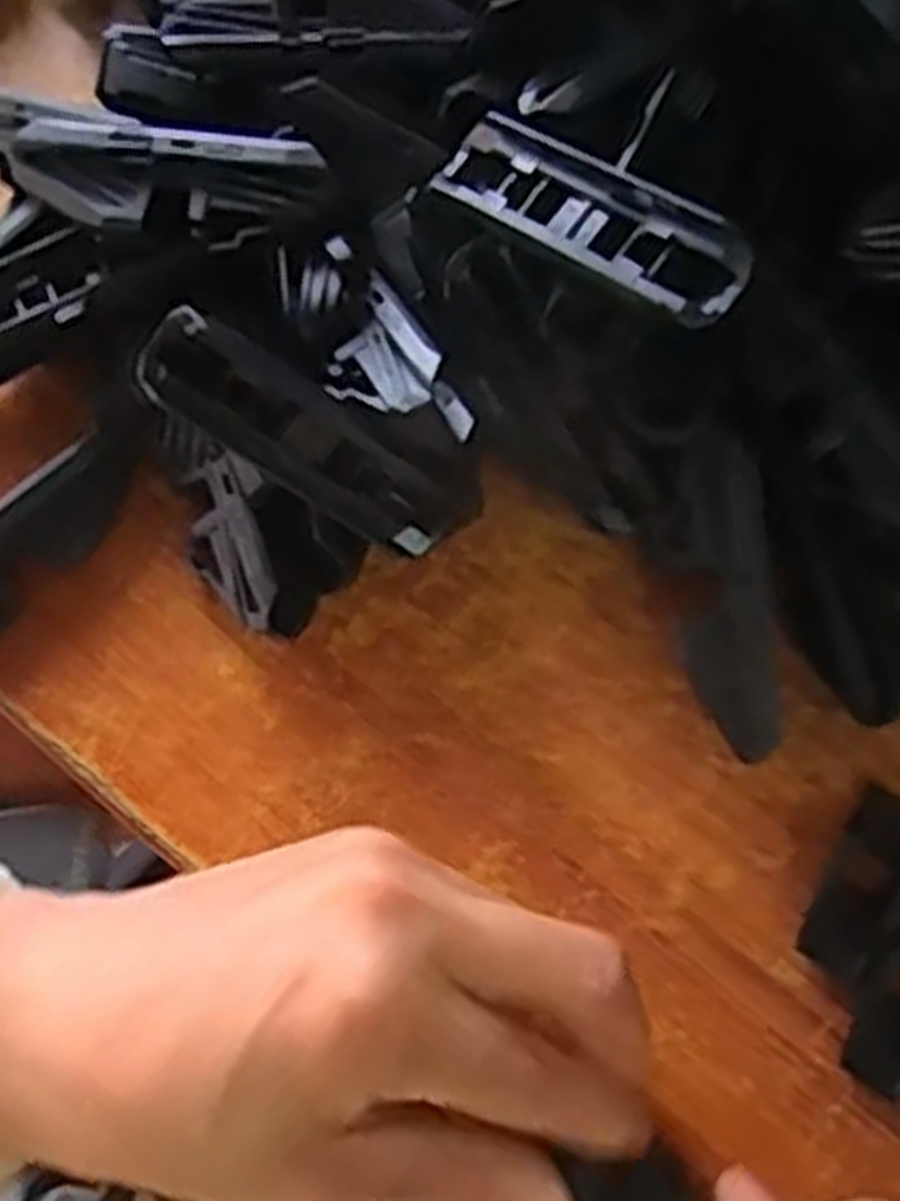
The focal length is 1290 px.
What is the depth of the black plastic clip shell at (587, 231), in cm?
25.6
